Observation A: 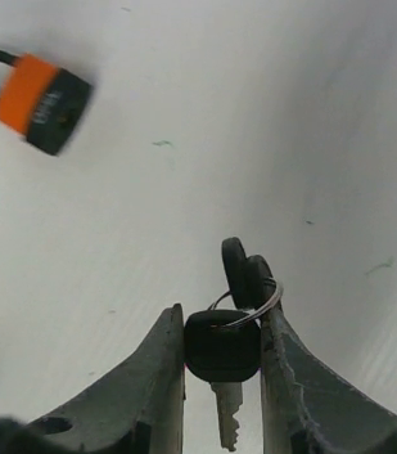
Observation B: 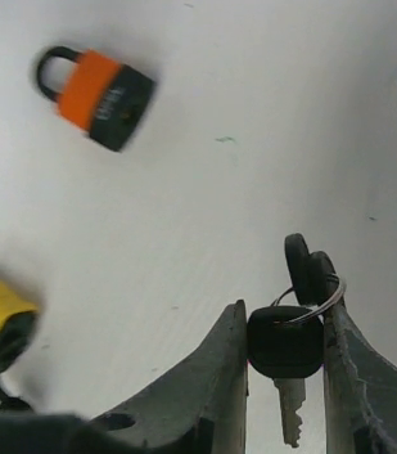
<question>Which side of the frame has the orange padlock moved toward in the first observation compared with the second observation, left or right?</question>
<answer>left</answer>
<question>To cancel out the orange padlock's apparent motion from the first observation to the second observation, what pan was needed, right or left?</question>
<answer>right</answer>
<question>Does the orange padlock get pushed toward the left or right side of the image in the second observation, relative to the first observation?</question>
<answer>right</answer>
